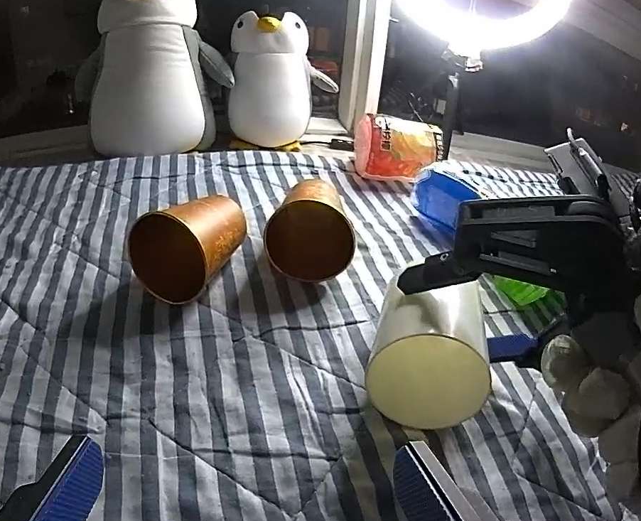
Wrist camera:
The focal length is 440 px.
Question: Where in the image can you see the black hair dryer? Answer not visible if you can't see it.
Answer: not visible

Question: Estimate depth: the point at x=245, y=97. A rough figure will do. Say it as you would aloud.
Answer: fifty-seven centimetres

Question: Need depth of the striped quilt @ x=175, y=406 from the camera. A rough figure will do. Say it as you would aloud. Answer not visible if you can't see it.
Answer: twenty-four centimetres

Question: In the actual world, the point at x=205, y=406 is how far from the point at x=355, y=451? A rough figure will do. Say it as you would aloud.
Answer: nine centimetres

